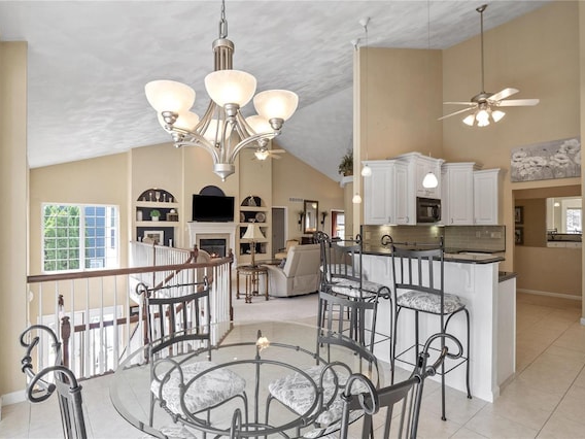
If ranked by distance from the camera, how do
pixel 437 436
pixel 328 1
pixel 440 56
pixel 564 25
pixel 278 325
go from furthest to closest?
1. pixel 440 56
2. pixel 564 25
3. pixel 278 325
4. pixel 328 1
5. pixel 437 436

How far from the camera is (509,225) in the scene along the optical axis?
5.88m

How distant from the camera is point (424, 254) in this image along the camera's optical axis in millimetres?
2490

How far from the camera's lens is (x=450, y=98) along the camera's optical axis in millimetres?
6369

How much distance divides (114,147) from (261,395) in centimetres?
658

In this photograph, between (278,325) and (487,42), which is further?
(487,42)

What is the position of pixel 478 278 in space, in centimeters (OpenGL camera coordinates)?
(151, -48, -271)

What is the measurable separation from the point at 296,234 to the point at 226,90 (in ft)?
29.1

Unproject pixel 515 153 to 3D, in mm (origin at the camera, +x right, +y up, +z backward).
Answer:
(3819, 1142, -5760)

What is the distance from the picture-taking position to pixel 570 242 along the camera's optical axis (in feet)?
19.8

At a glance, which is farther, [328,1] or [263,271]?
[263,271]

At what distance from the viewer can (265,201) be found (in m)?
9.75

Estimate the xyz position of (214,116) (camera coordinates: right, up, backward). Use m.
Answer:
(-0.86, 1.13, -3.55)

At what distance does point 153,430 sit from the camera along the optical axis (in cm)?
118

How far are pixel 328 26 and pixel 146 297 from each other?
12.2 feet

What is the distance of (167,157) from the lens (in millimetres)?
8319

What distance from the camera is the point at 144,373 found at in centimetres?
241

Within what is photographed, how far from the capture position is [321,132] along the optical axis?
8889mm

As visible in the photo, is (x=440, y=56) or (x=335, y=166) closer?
(x=440, y=56)

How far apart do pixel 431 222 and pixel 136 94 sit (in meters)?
4.90

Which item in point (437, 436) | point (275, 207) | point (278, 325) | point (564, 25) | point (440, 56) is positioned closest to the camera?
point (437, 436)

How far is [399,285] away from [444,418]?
37.6 inches

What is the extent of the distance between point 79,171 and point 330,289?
698 cm
